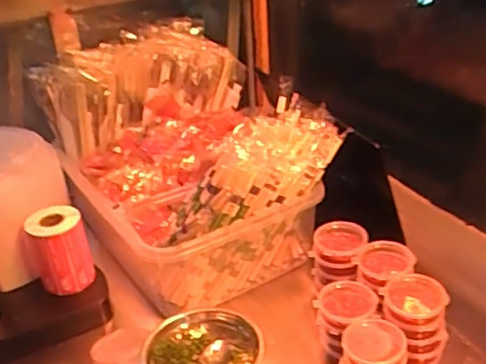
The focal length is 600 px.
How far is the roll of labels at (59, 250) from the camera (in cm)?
75.4
